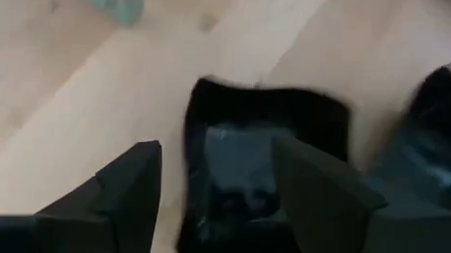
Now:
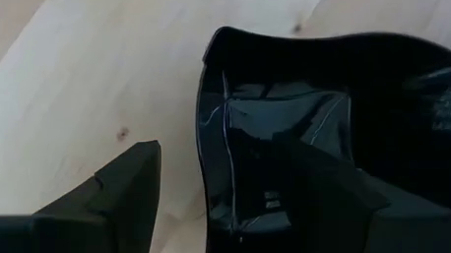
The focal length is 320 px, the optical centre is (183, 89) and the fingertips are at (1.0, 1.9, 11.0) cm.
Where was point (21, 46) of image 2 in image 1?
[72, 84]
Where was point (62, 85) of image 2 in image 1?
[97, 113]
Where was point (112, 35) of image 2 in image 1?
[134, 82]
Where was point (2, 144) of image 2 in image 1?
[50, 149]
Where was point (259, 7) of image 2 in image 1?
[234, 66]
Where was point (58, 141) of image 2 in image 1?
[89, 151]
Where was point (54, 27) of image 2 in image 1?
[96, 72]
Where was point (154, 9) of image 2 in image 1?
[164, 65]
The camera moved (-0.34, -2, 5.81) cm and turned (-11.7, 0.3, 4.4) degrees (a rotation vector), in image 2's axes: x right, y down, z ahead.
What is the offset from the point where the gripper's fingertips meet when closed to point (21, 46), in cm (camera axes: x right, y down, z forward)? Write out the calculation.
In image 1: (72, 84)
Lens distortion: small
With the camera's turn undone = (72, 84) rotated by (11.7, -0.3, -4.4) degrees = (65, 26)
Disparity in x = 65 - 21 = 44 px
Pixels from centre = 65 - 183 = -118 px
Depth = (focal length × move right - pixels from centre × move ahead) / disparity = (320 × (-0.34) - (-118) × 5.81) / 44 = (-108.8 - (-685.58)) / 44 = 576.78 / 44 = 13.1 cm
Right of the camera = (x - centre x) × depth / focal length = (21 - 183) × 13.1 / 320 = -6.6 cm
Down from the camera = (y - centre y) × depth / focal length = (46 - 89) × 13.1 / 320 = -1.8 cm
Offset = (right, down, depth) - fingertips = (-6.6, -1.8, 13.1) - (1.0, 1.9, 11.0) = (-7.6, -3.7, 2.1) cm
Would the fingertips close on that exact spot? no
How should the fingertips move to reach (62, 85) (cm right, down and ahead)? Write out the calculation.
In image 1: (97, 113)
Lens distortion: small
With the camera's turn undone = (97, 113) rotated by (11.7, -0.3, -4.4) degrees = (94, 54)
Disparity in x = 94 - 62 = 32 px
Pixels from centre = 94 - 183 = -89 px
Depth = (focal length × move right - pixels from centre × move ahead) / disparity = (320 × (-0.34) - (-89) × 5.81) / 32 = (-108.8 - (-517.09)) / 32 = 408.29 / 32 = 12.8 cm
Right of the camera = (x - centre x) × depth / focal length = (62 - 183) × 12.8 / 320 = -4.8 cm
Down from the camera = (y - centre y) × depth / focal length = (85 - 89) × 12.8 / 320 = -0.2 cm
Offset = (right, down, depth) - fingertips = (-4.8, -0.2, 12.8) - (1.0, 1.9, 11.0) = (-5.8, -2.1, 1.8) cm
Would the fingertips close on that exact spot? no
